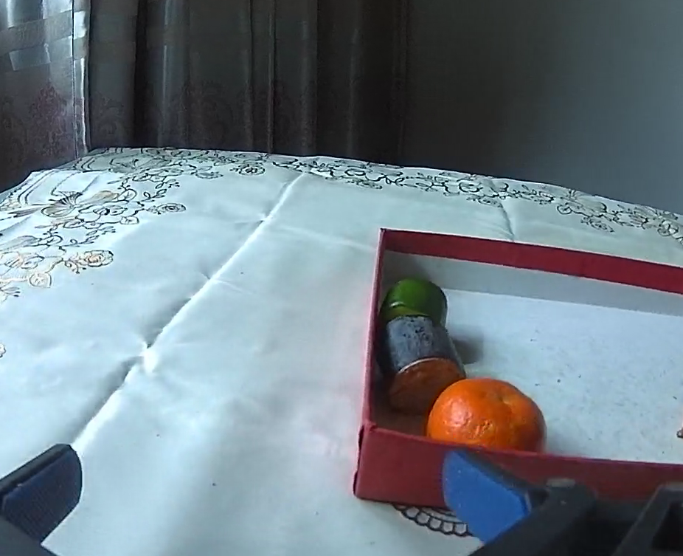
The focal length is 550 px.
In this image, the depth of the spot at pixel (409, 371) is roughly 0.21 metres.
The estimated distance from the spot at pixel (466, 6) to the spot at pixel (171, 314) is 1.14 metres.
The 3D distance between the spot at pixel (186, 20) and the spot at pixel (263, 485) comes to 0.70 metres.
